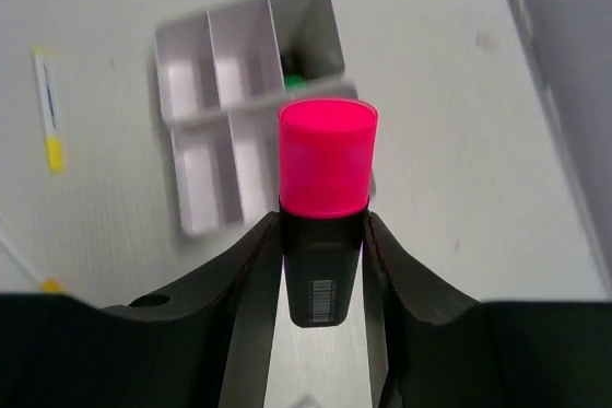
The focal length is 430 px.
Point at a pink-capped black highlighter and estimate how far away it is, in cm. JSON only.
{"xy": [327, 135], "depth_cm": 10.5}
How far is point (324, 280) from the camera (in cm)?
13.1
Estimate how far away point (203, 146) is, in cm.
42.4
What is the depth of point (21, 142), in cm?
39.0
